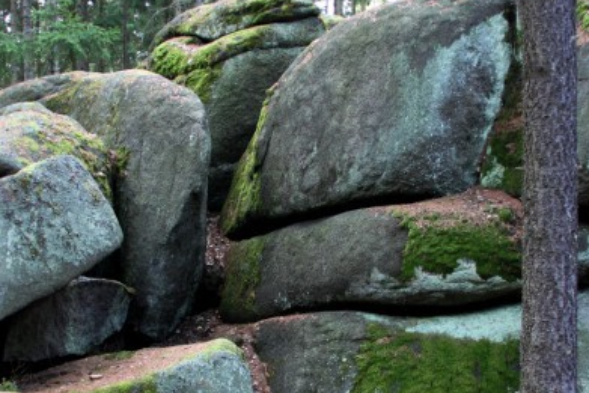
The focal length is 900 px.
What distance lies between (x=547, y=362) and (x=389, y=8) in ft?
23.3

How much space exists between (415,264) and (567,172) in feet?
15.3

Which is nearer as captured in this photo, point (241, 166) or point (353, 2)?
point (241, 166)

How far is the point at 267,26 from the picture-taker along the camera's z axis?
577 inches

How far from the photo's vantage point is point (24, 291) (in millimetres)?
9281

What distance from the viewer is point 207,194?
1256 centimetres

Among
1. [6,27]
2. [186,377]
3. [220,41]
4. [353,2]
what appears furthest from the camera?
[353,2]

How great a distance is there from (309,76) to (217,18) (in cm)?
340

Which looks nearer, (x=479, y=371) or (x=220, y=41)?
(x=479, y=371)

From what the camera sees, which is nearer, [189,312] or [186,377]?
[186,377]

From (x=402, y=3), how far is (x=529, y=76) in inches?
244

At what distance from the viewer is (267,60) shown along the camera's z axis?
14.3 meters

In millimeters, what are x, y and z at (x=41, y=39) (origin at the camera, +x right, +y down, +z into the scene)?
(-4303, -2645, 15679)

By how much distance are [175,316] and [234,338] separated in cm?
85

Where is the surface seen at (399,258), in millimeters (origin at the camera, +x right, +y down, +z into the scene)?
(1251, 737, 10559)

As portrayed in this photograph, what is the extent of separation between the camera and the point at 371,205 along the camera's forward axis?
11328 millimetres

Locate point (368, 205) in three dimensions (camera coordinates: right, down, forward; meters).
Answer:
(0.94, 0.12, 11.35)

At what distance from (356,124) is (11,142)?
418cm

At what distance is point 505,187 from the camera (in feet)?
37.0

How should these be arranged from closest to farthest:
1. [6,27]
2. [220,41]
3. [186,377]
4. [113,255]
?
1. [186,377]
2. [113,255]
3. [220,41]
4. [6,27]

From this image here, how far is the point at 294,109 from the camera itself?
12.4 metres

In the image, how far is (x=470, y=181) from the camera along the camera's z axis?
37.3 feet

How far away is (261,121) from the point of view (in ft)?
43.0
